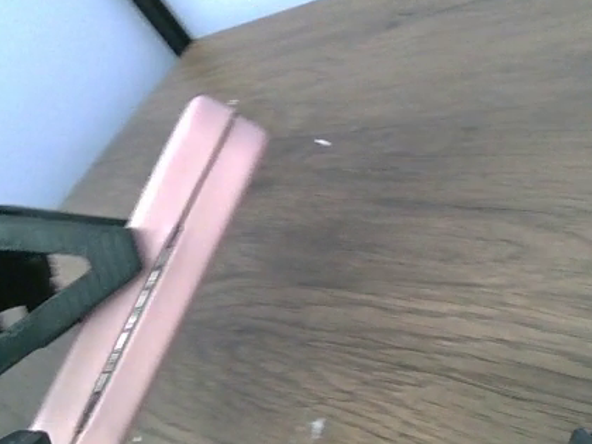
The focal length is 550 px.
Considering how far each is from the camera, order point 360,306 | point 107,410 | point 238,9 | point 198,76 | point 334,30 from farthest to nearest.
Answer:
point 238,9 → point 198,76 → point 334,30 → point 360,306 → point 107,410

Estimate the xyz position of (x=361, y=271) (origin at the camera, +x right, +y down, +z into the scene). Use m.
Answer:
(0.038, 0.029, 0.314)

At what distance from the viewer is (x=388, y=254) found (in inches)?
12.28

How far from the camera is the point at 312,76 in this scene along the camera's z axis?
516 mm

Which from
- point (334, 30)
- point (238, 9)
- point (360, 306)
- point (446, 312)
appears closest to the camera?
point (446, 312)

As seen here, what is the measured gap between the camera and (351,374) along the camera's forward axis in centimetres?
27.0

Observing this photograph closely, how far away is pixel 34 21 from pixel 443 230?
24.82 inches

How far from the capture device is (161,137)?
63.0 centimetres

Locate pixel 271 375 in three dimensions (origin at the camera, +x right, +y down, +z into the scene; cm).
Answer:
(-1.4, 8.5, 29.9)

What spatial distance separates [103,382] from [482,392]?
152 mm

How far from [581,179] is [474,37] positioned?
180mm

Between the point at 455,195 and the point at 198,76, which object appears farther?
the point at 198,76

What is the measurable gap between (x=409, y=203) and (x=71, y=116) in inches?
22.27

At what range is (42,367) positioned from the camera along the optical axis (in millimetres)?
441

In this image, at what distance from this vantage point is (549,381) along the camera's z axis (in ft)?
0.705

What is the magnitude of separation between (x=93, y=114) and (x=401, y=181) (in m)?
0.552

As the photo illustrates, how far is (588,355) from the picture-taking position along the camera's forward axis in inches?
8.37

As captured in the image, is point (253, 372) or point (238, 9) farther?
point (238, 9)

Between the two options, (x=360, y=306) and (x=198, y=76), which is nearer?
(x=360, y=306)

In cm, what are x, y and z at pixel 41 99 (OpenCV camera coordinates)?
(-32.4, -15.5, 71.3)

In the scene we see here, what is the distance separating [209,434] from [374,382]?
10.1cm

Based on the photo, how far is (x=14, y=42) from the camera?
27.15 inches

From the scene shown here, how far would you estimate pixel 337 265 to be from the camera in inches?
12.94
